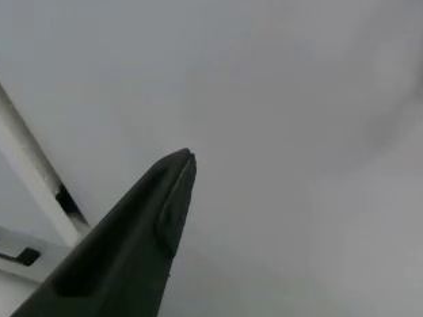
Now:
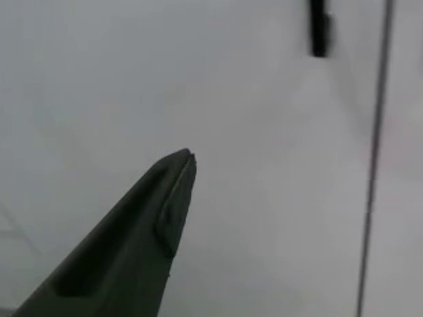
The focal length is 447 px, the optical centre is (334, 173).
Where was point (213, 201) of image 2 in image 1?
[289, 230]
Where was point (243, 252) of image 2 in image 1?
[310, 283]
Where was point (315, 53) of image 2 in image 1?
out of view
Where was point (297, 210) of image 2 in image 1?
[377, 253]
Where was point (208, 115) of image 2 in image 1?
[300, 149]
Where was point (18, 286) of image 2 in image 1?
hidden
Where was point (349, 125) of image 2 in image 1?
out of view
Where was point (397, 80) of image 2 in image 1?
out of view
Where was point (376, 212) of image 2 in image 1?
out of view
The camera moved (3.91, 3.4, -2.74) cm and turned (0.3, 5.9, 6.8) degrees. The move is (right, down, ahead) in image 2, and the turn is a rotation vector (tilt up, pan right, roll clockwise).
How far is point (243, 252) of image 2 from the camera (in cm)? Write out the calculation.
In image 1: (310, 283)
Lens distortion: small
Corrected for the turn = (310, 283) rotated by (-0.3, -5.9, -6.8) degrees = (277, 291)
Disparity in y = 291 - 252 = 39 px
Pixels from centre = 291 - 173 = 118 px
Depth = (focal length * move down - pixels from centre * move ahead) / disparity = (447 * 3.4 - 118 * (-2.74)) / 39 = (1519.8 - (-323.32)) / 39 = 1843.12 / 39 = 47.3 cm
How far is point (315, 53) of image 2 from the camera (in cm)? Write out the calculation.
In image 1: out of view, so can't triangulate
Estimated depth: about 28.0 cm
